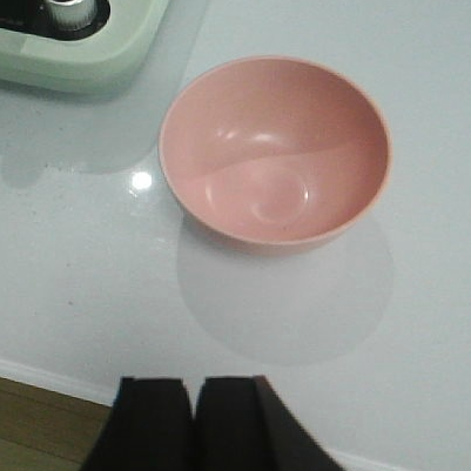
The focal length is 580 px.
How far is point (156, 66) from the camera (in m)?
0.44
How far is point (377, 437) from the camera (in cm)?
31.8
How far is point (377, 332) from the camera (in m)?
0.34
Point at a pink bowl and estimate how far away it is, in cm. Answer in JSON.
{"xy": [274, 148], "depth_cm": 38.7}
